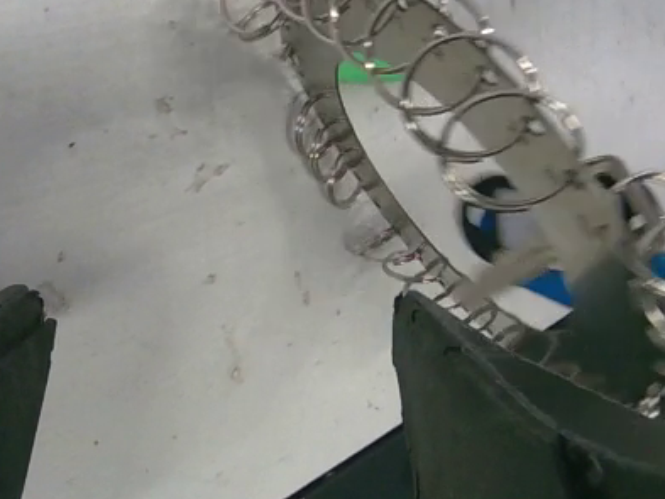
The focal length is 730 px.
**Question:** Find the distance between point (425, 191) and the camera. I need it in centimetres.
**Answer:** 28.7 cm

**Question:** Less than 40 cm between the lens and point (164, 405)? Answer yes or no.
**Answer:** yes

**Question:** What depth would a depth sensor at the camera report for point (87, 249)? I need it in centimetres.
**Answer:** 20.0 cm

**Question:** Is the gap between the camera and point (555, 484) smaller than 4 cm? Answer yes or no.
**Answer:** no

